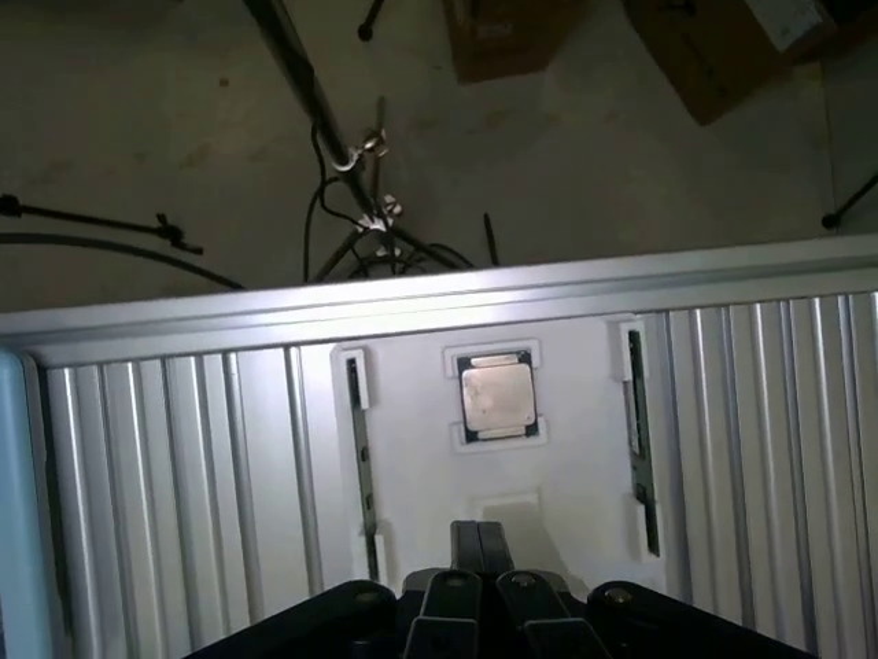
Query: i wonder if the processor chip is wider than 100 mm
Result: No.
